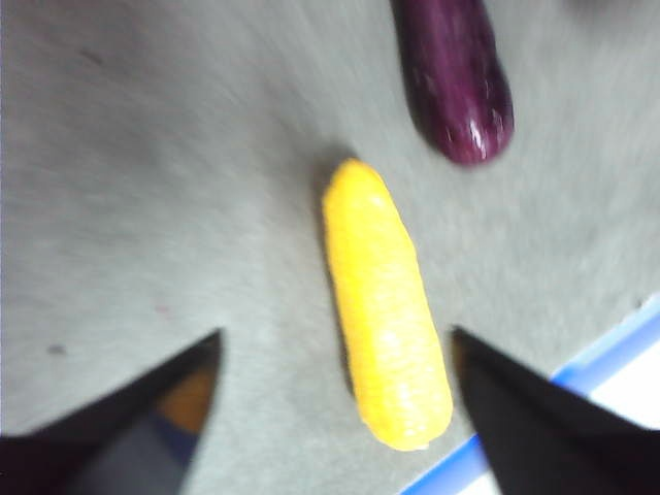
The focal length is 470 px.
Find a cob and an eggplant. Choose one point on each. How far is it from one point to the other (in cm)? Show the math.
Cob: pixel (384, 299), depth ≈ 20.5 cm
Eggplant: pixel (453, 78), depth ≈ 22.1 cm
Offset across the image ≈ 10.8 cm
Depth offset = 22.1 - 20.5 = 1.6 cm
Total distance = sqrt(offset across the image^2 + depth offset^2) = sqrt(10.8^2 + 1.6^2) = 10.9 cm
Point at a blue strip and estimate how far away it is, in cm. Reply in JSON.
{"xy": [620, 351], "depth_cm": 29.4}
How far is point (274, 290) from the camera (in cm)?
22.3
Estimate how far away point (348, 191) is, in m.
0.21
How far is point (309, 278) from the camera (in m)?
0.23
